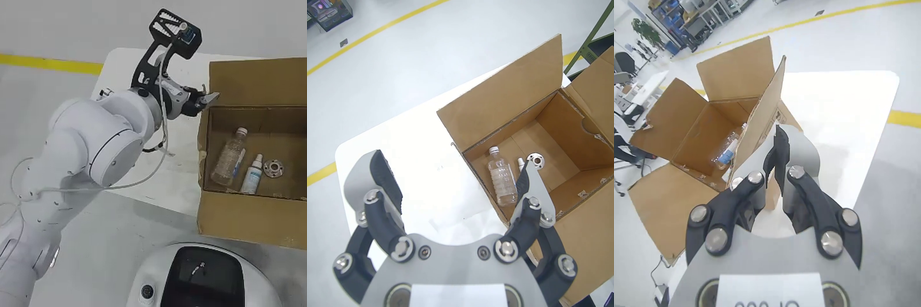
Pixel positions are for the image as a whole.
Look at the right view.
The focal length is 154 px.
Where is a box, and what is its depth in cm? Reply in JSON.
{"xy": [684, 127], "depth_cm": 47.5}
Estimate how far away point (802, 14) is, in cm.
233.5
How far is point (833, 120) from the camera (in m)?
0.432
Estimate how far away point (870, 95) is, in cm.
41.3
